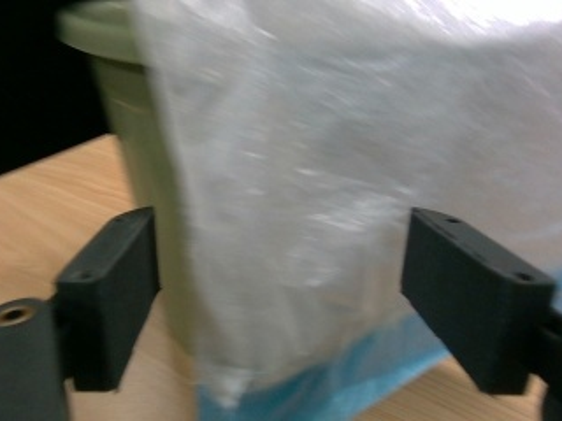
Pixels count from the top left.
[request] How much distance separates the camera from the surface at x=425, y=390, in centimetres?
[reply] About 23.8 cm.
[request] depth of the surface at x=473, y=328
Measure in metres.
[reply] About 0.085 m.
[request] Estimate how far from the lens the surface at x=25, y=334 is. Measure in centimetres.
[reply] About 5.7 cm.
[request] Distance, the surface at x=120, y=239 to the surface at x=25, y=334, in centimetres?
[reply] About 2.8 cm.
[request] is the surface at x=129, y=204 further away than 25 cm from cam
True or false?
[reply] True.
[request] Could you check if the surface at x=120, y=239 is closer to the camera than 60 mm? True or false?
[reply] False.
